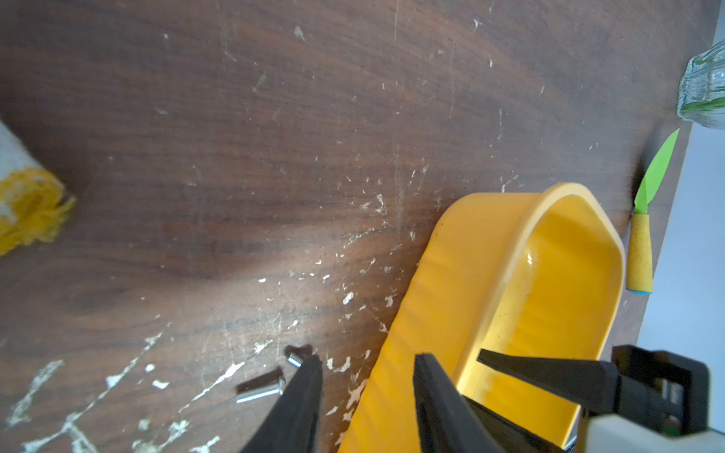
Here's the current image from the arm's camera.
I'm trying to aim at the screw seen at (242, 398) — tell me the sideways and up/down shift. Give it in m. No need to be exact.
0.06 left; 0.05 down
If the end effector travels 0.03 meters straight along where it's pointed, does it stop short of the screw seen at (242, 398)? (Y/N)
N
